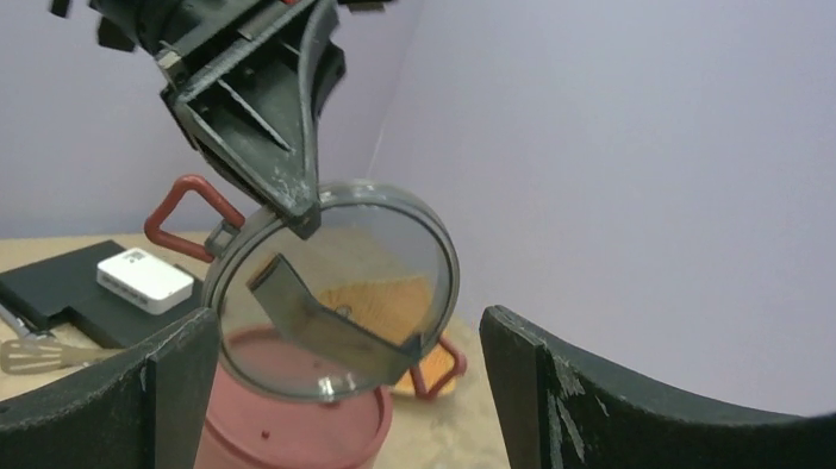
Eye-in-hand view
1. Length of the small white box in centimetres? Tell me briefly.
I make the small white box about 11.5 cm.
2. what depth is the small white box at
Use centimetres. Tell me briefly.
Looks like 63.5 cm.
